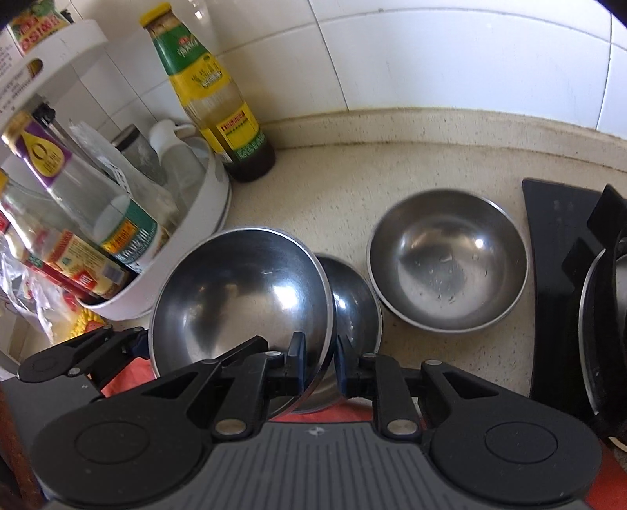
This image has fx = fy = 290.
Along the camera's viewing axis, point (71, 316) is 12.5 inches out.
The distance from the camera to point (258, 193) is 14.1 inches.
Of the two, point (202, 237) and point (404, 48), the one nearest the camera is point (404, 48).
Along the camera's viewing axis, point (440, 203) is 7.9 inches out.
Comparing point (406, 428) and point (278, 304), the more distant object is point (278, 304).
